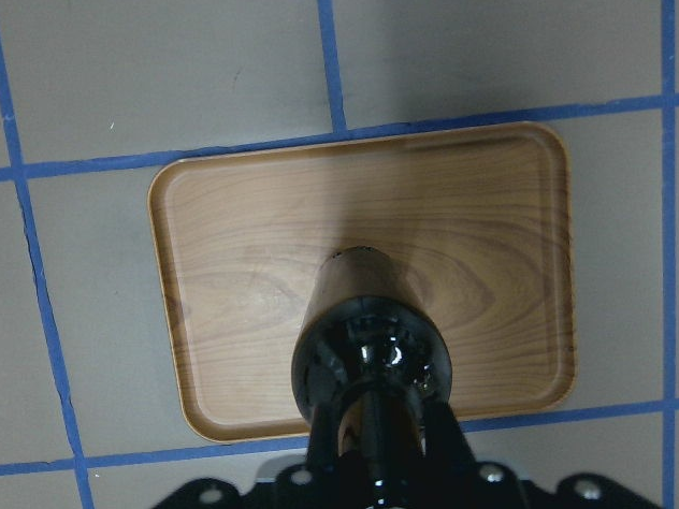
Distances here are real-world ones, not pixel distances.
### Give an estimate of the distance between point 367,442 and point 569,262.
289 mm

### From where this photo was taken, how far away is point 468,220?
375 mm

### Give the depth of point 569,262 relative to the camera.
380 mm

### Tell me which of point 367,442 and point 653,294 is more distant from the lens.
Point 653,294

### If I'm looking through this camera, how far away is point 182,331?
390 mm

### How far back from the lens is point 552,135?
363 mm

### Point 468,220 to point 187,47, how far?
242 mm

